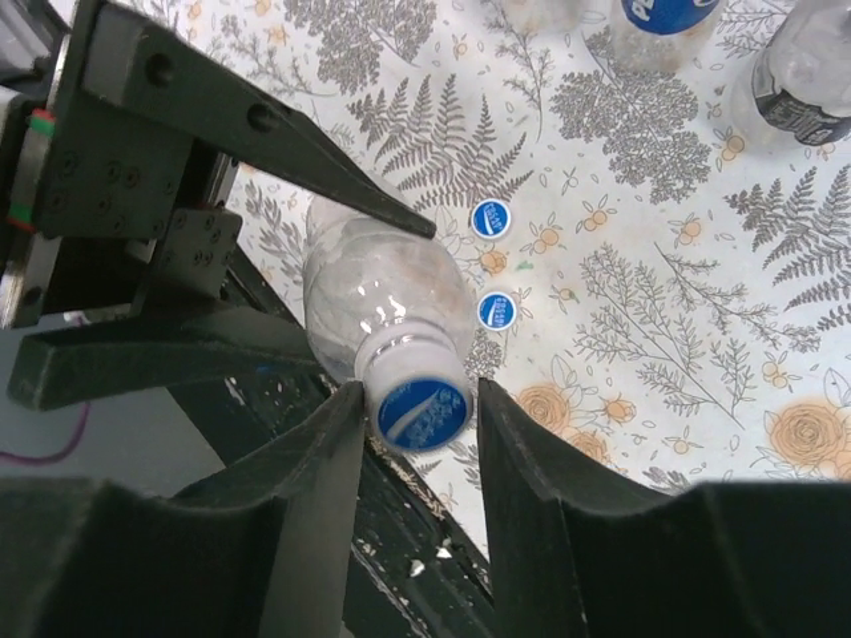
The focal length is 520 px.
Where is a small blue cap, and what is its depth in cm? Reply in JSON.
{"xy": [492, 215], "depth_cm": 37.1}
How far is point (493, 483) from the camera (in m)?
0.108
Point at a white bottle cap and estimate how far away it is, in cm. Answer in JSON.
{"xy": [408, 366], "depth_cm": 13.9}
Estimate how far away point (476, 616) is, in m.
0.411
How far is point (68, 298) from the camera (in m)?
0.169
